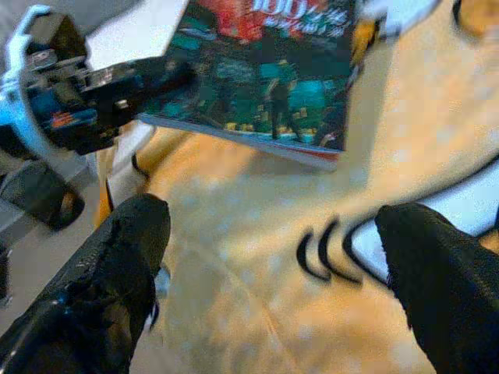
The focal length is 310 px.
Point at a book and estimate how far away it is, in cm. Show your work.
Position in the image: (270, 60)
Edges: (170, 41), (348, 87)
Size in the image = √((348 − 170)² + (87 − 41)²) = 184 px
Actual size ≈ 13.7 cm
Depth = focal length × actual size / size in the image = 310 × 13.7 / 184 = 23.1 cm
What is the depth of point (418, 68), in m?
0.254
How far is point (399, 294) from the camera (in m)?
0.090
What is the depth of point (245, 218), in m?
0.243
